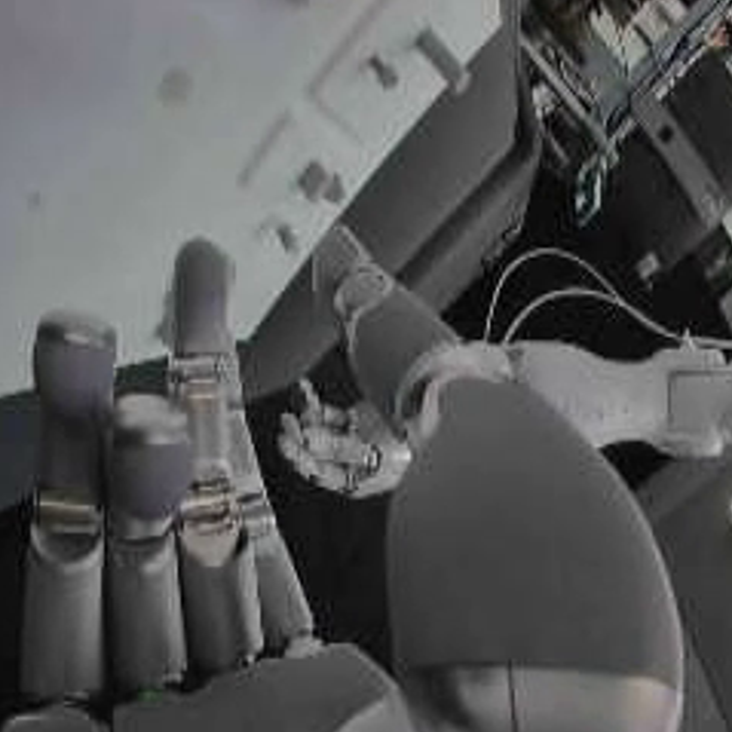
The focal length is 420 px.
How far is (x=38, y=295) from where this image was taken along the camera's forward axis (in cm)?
18.1

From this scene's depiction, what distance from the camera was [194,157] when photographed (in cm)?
20.8

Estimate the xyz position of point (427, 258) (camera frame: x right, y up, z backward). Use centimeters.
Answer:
(16.7, 23.2, -109.7)

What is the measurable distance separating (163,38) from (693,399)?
0.536 m

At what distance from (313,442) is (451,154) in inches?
14.43

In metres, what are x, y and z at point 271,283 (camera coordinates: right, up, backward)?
(-0.098, 0.070, -0.417)

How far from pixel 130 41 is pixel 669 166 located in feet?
4.297

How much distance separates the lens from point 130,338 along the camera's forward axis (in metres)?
0.287

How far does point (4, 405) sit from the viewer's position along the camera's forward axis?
0.224m

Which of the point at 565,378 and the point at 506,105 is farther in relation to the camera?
the point at 506,105

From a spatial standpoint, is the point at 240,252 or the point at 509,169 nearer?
the point at 240,252

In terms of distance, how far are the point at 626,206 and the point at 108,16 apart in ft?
4.384

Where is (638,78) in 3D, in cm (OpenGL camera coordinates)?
(75.6, 64.0, -90.9)

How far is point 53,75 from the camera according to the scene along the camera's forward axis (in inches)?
4.37

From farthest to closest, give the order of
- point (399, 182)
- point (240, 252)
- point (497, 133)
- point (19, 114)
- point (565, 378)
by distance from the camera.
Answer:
point (497, 133) > point (399, 182) > point (565, 378) > point (240, 252) > point (19, 114)

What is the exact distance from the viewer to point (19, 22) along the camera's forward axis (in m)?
0.089

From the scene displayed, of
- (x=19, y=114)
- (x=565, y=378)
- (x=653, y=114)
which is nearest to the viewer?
(x=19, y=114)

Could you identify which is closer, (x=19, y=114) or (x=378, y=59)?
(x=19, y=114)

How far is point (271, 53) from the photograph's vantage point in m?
0.195

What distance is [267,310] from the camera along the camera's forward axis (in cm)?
48.5

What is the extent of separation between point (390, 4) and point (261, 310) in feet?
0.974

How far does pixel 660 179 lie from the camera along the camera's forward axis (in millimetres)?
999

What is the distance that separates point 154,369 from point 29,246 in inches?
8.57
